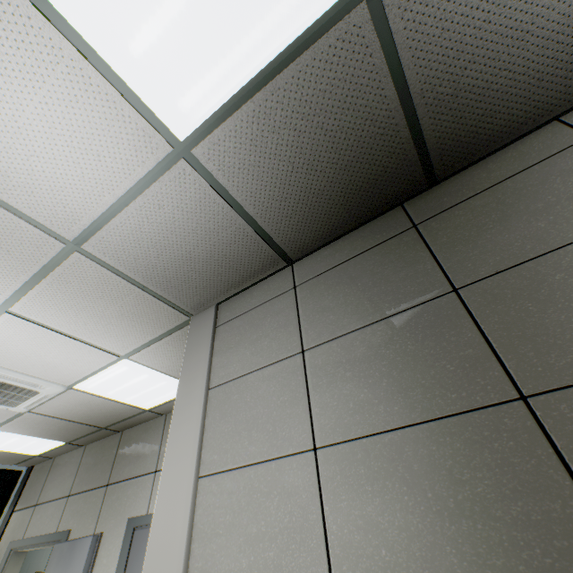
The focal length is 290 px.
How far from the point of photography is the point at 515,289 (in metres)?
1.15

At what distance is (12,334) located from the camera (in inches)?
95.4

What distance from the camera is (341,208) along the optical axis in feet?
5.72

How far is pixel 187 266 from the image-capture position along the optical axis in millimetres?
2000

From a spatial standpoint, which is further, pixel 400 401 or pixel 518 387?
pixel 400 401

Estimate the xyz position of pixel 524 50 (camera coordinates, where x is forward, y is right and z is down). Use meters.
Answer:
(1.23, 1.02, -1.01)

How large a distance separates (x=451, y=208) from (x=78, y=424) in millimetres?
5146

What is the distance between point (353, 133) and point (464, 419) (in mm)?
1337

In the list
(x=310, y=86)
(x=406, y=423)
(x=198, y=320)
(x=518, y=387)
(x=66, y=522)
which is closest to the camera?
(x=518, y=387)

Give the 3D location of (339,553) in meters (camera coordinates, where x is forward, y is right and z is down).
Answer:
(1.02, 0.19, 0.95)

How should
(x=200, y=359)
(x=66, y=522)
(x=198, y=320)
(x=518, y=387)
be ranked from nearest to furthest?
(x=518, y=387) < (x=200, y=359) < (x=198, y=320) < (x=66, y=522)

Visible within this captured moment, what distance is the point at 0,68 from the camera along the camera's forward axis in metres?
1.15

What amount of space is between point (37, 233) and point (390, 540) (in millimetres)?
2316

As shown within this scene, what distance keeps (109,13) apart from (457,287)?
1763 mm

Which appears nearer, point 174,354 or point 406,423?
point 406,423

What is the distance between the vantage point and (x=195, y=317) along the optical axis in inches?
94.2

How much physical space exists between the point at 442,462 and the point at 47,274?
250cm

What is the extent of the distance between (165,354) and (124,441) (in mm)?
2400

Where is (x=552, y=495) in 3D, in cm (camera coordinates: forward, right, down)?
(81, 76, 59)

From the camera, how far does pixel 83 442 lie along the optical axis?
4.63 meters

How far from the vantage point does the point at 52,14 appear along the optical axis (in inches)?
41.8

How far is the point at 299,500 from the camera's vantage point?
1.19m

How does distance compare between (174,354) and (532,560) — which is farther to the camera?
(174,354)
